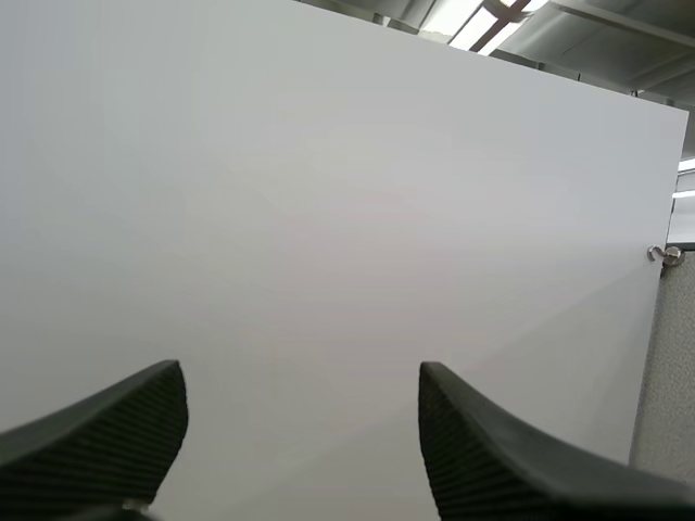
1. what is distance between the surface at (636, 376) and the surface at (582, 56)
I need it in centimeters.
228.5 centimetres
2. Straight-line distance, the surface at (476, 20) to the surface at (312, 159)? I need it in centimeters.
189.9 centimetres
3. Ranking the surface at (582, 56) and the surface at (547, 154) by distance from the camera, which comes out farther?
the surface at (582, 56)
4. Distance between the surface at (469, 271) and the surface at (547, 154) please
I need it in centimeters.
13.9 centimetres
5. For the surface at (476, 20) and the surface at (312, 159), which is farther from the camera?
the surface at (476, 20)
6. From where this photo was taken, how far away is the surface at (516, 169)? I need it in centimeters.
40.4 centimetres
